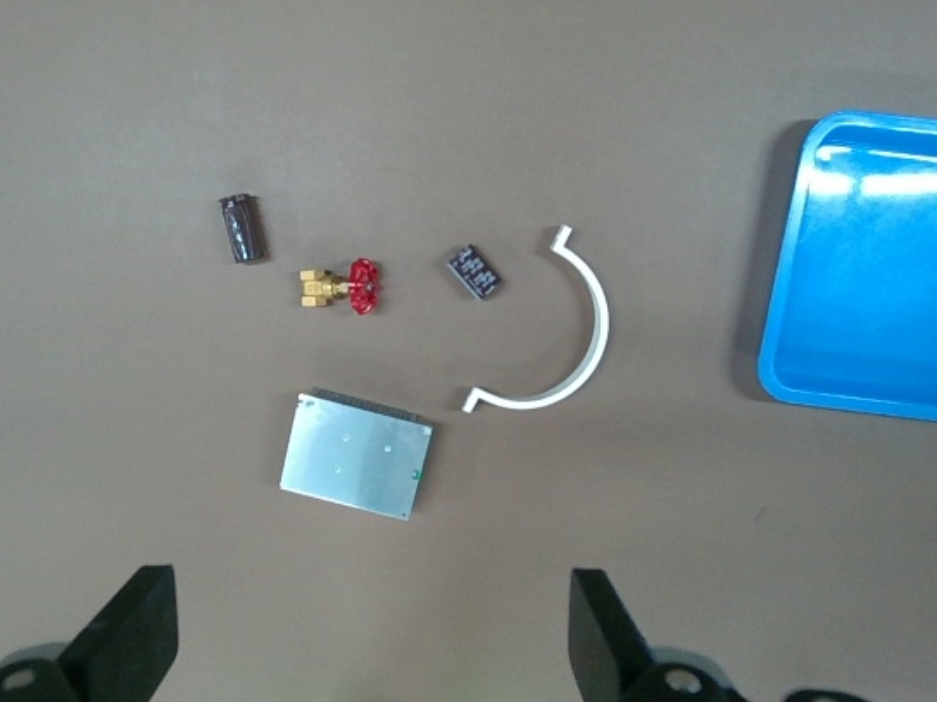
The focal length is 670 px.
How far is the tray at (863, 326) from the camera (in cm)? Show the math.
Actual span ≈ 26.2 cm
Opposite edges: (857, 411), (893, 117)
Span in pixels = √((893 − 857)² + (411 − 117)²) = 296 px
Distance = focal length × actual span / span in pixels = 670 × 26.2 / 296 = 59.3 cm
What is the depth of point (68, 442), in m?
0.692
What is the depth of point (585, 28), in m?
0.600
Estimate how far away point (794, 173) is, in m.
0.611
